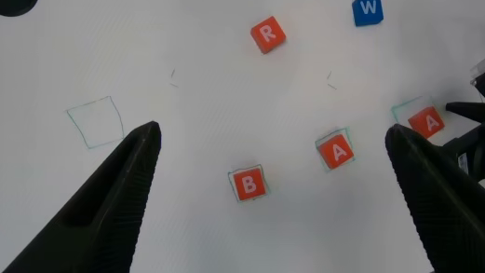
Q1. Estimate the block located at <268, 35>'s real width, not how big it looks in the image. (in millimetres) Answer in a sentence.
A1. To fit around the block located at <268, 35>, the fingers should spread 32 millimeters.

